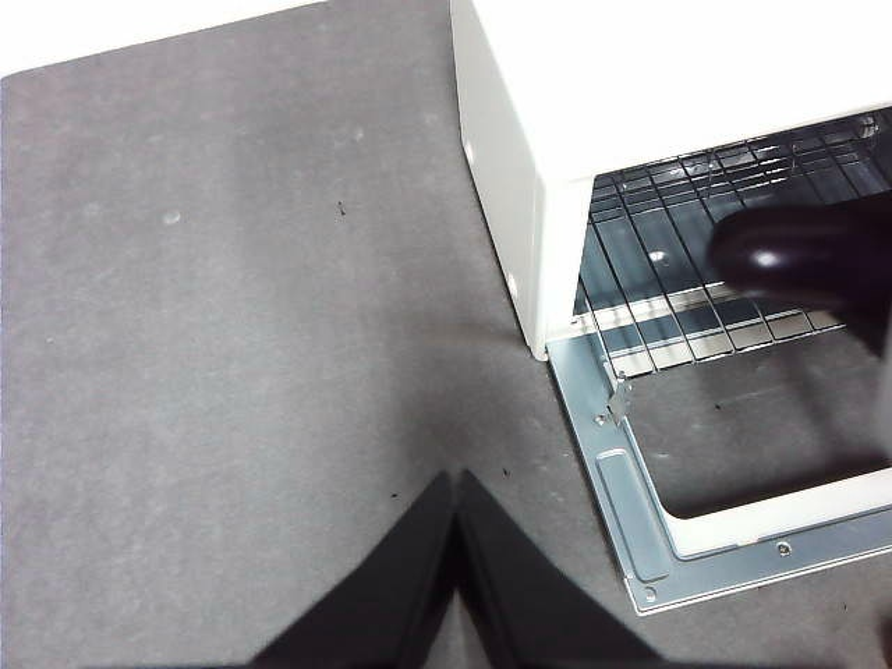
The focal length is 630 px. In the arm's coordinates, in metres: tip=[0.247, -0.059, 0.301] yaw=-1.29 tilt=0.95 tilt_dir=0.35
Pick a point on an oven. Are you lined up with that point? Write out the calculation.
Oven: at (641, 84)
Where the gripper would land if lowered vertically: (510, 668)
Error right in the picture: about 0.076 m
Error up in the picture: about 0.199 m
Picture right, in the arm's axes = (cos(yaw), sin(yaw)) = (cos(-1.29), sin(-1.29)) = (0.277, -0.961)
Picture up, in the arm's axes = (-sin(yaw), cos(yaw)) = (0.961, 0.277)
Move = error right * picture right + error up * picture up = 0.076 * (0.277, -0.961) + 0.199 * (0.961, 0.277) = (0.212, -0.018) m
Goal = tip + move = (0.247, -0.059) + (0.212, -0.018) = (0.459, -0.077) m
Distance to move = sqrt(0.212^2 + (-0.018)^2) = 0.213 m
Lined up (within 0.02 m)? 0.213 >= 0.02, so no
